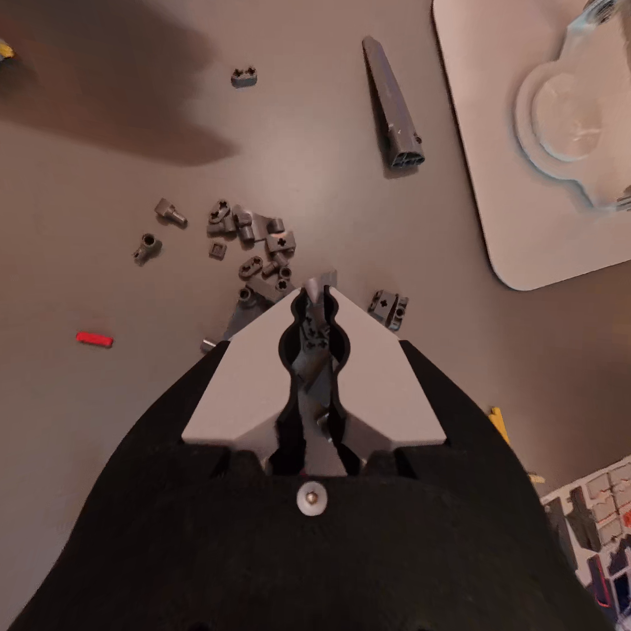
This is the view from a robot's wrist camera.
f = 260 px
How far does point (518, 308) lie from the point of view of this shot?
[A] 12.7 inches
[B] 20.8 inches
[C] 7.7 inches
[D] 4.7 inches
C
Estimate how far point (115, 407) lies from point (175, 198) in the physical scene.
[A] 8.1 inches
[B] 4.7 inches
B
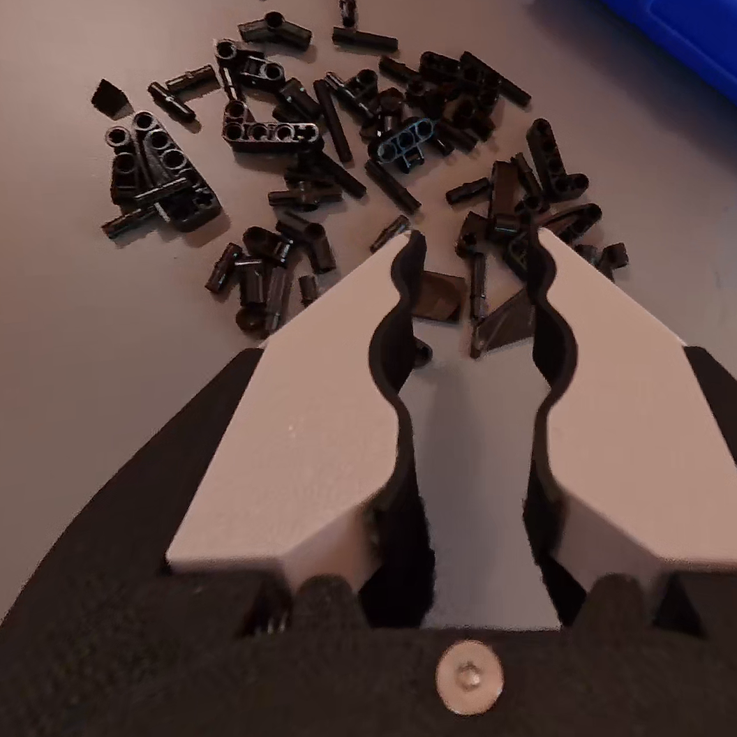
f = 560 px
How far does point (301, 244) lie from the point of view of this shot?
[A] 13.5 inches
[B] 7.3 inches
B
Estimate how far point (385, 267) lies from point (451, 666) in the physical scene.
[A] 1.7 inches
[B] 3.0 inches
B
